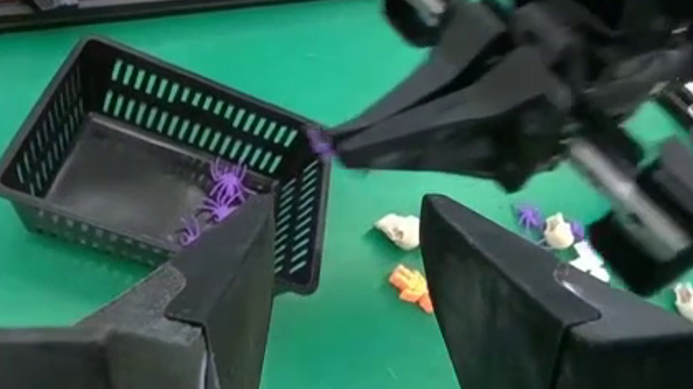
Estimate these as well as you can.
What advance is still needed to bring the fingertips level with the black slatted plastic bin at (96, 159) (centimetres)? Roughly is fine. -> 20
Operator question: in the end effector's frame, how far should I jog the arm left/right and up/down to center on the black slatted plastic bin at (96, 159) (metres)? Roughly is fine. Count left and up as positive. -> [+0.13, -0.07]
